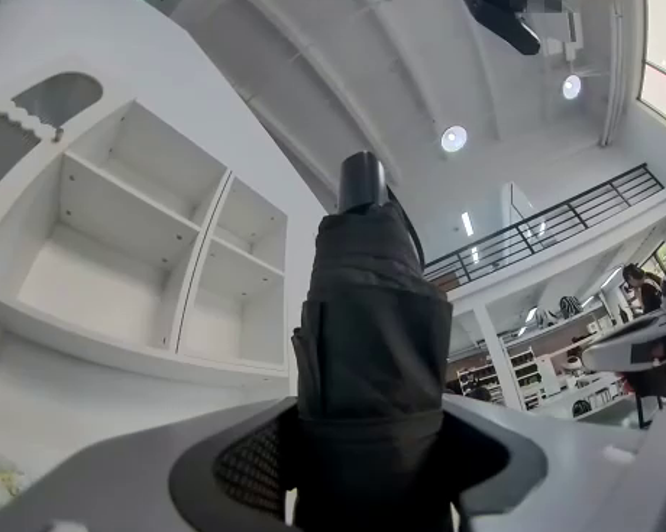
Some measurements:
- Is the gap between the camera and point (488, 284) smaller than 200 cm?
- no
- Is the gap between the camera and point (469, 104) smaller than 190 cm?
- no
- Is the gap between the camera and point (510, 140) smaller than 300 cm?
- no
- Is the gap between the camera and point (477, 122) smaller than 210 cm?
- no
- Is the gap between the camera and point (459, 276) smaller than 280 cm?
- no
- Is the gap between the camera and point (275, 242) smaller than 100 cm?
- yes
